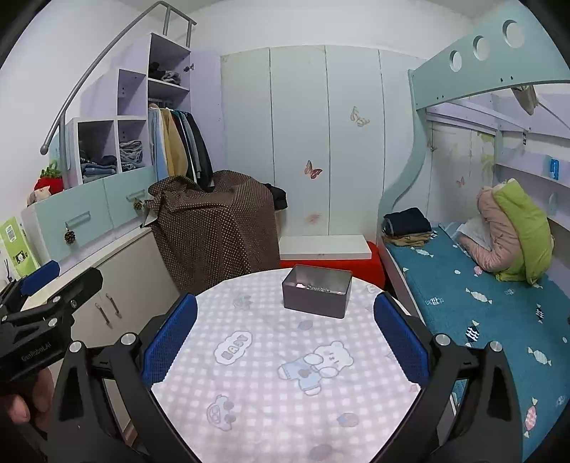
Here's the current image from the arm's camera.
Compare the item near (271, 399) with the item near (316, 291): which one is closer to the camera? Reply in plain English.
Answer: Should be the item near (271, 399).
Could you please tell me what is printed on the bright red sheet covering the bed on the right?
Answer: The sheet is teal, with small cartoon-like figures.
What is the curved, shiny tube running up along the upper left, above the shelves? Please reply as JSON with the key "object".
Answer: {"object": "metal railing"}
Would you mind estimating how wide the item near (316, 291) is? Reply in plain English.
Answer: 14.5 centimetres, roughly.
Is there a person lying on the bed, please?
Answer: No, nobody is lying on the bed.
